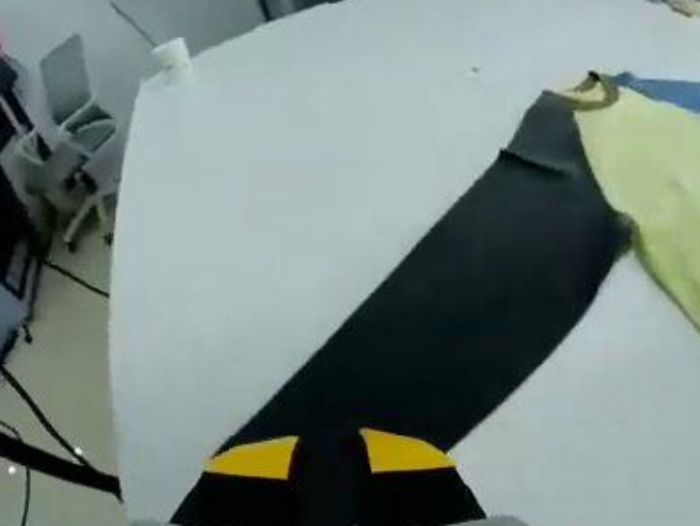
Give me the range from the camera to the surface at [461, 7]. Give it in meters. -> Approximately 0.637 meters.
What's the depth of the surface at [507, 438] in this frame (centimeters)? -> Approximately 17.9 centimeters.
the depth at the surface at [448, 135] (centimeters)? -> Approximately 34.9 centimeters.
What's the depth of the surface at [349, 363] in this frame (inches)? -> Approximately 8.8 inches.
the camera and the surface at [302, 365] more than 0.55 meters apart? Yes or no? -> No.
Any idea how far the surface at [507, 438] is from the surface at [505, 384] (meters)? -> Approximately 0.031 meters.
